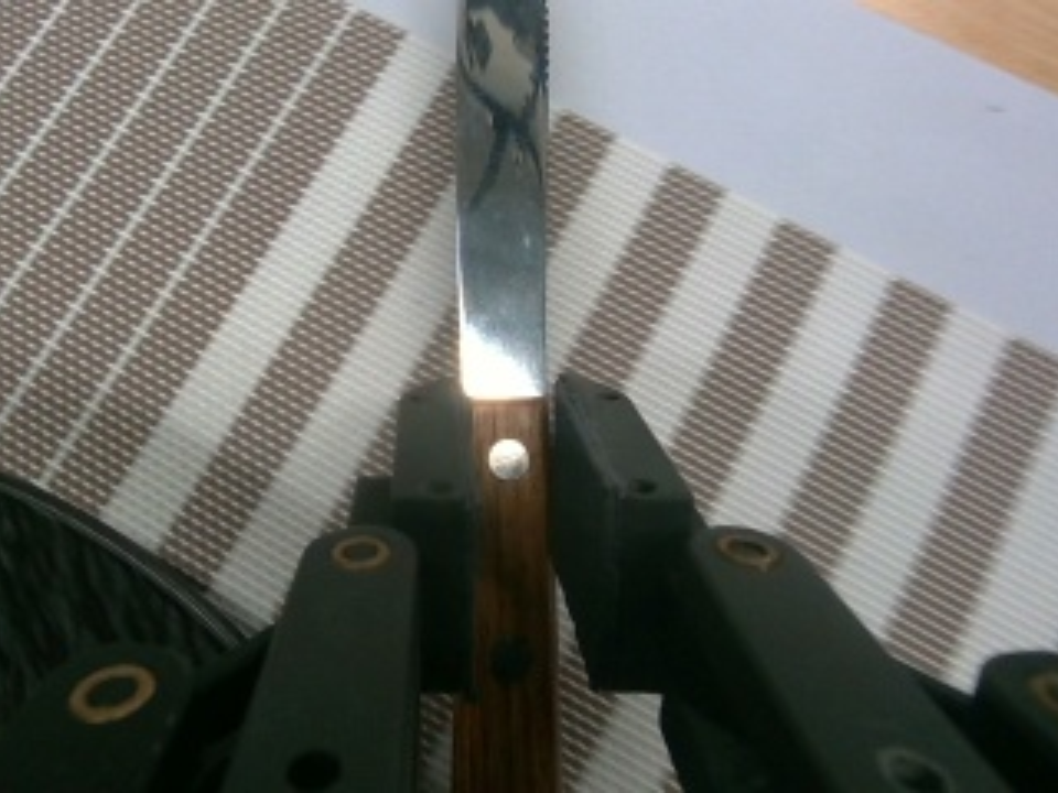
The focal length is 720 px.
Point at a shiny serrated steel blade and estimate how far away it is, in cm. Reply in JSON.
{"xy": [504, 57], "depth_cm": 10.2}
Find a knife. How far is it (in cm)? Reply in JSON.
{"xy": [504, 718], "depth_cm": 8.4}
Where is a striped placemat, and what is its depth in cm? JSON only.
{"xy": [100, 209], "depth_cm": 13.2}
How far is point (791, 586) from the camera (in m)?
0.063
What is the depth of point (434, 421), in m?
0.090
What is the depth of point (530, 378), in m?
0.096
